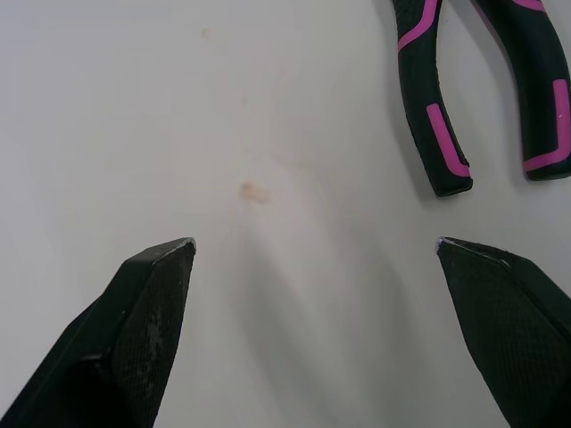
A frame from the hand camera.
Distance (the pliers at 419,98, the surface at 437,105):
0.7 centimeters
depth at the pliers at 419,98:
12.7 centimeters
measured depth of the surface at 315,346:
14.0 centimeters
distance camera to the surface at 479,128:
13.5 centimeters
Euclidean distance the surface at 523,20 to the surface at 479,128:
3.8 centimeters
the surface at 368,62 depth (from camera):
14.8 centimeters
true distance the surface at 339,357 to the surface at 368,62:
12.2 centimeters
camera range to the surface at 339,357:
13.6 centimeters
